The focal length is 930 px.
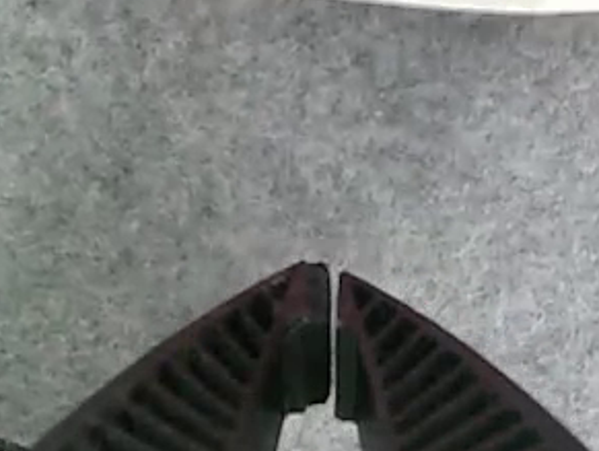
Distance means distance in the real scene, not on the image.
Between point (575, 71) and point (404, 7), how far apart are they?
4.7cm

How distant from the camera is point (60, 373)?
0.25 m

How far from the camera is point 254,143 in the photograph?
232 mm

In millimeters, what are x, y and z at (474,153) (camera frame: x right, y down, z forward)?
(45, -18, 234)

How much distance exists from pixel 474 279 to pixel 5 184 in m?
0.12

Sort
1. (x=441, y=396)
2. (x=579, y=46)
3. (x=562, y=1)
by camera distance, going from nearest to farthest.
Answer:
(x=441, y=396) < (x=562, y=1) < (x=579, y=46)

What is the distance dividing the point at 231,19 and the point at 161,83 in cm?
2.3

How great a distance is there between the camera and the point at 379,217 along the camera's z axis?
24.0 centimetres

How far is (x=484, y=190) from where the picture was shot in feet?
0.78

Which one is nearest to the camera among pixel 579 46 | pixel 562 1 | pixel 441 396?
pixel 441 396

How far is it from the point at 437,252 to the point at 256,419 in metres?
0.14

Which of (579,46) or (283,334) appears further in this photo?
(579,46)

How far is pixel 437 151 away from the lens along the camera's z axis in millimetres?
234

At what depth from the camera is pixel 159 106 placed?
22.9 cm

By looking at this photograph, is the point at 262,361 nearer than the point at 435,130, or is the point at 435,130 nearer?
the point at 262,361

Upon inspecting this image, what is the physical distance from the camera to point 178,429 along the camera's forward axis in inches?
4.02

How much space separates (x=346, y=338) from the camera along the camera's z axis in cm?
12.2

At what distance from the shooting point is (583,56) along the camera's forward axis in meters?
0.23

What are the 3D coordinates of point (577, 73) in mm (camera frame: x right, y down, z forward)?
(70, -38, 227)

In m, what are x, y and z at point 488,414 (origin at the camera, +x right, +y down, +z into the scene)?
(0.021, 0.021, 0.102)

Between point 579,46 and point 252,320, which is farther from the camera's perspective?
point 579,46
